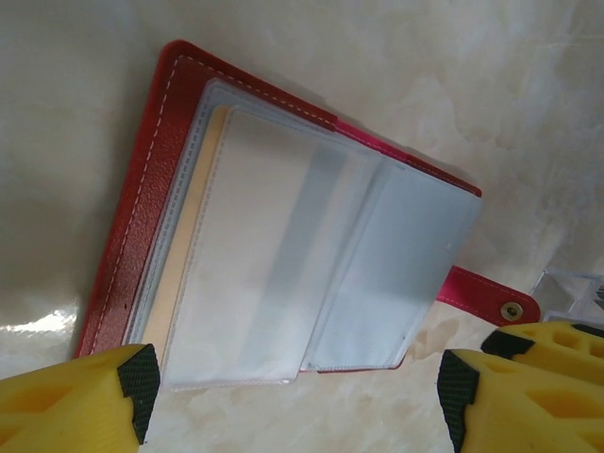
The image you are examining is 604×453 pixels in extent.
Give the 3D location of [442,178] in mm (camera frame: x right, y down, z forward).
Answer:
(66, -23, 167)

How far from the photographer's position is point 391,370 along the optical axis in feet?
0.682

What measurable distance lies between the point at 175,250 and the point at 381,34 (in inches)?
3.88

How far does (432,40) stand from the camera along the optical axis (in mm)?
138

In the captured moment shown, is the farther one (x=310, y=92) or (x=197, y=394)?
(x=197, y=394)

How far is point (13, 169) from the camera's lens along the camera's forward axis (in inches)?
3.42

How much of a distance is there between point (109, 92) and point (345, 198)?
3.10 inches

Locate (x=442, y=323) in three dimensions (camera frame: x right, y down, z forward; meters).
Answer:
(0.086, 0.055, 0.218)

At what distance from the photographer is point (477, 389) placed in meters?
0.076

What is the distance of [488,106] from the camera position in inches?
6.63

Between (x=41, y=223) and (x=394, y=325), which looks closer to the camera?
(x=41, y=223)

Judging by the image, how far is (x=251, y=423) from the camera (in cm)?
16.3

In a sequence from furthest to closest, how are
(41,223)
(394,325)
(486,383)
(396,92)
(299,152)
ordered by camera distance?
(394,325) → (396,92) → (299,152) → (41,223) → (486,383)

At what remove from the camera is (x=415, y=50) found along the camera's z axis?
0.136 meters

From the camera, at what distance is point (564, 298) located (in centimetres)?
26.9

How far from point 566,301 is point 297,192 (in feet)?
0.832

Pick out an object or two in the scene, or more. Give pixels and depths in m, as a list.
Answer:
- card holder (283, 264): 0.127 m

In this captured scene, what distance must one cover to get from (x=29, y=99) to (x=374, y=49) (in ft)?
0.336
